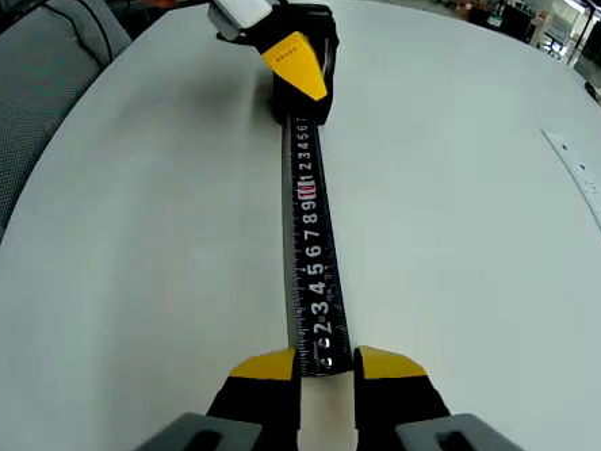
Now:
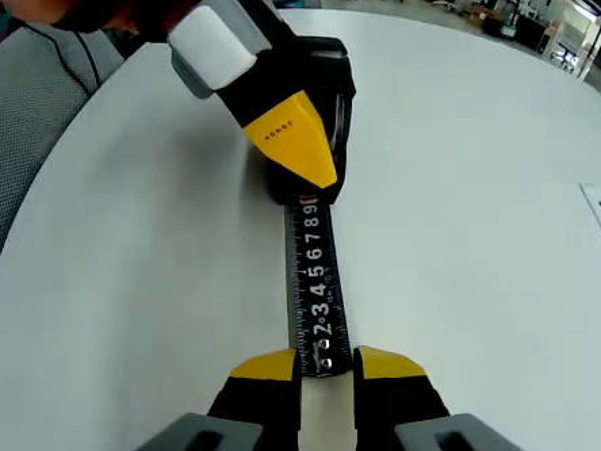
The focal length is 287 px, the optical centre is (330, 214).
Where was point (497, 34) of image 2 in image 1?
[483, 24]
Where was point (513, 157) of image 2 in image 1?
[477, 105]
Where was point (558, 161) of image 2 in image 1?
[522, 113]
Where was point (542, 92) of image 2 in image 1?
[512, 64]
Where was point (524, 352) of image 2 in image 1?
[494, 242]
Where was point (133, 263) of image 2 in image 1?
[157, 173]
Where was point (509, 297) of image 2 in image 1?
[474, 198]
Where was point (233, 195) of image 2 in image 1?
[243, 123]
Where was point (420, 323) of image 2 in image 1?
[397, 206]
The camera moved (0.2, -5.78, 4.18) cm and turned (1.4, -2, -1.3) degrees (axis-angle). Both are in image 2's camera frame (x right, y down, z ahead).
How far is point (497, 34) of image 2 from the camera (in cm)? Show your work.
Match in image 1: (483, 24)
Lens distortion: too large to triangulate
Depth by eye ≈ 317.7 cm
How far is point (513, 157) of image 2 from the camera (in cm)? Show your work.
Match in image 1: (477, 105)
Lens distortion: too large to triangulate
Depth by eye ≈ 23.4 cm
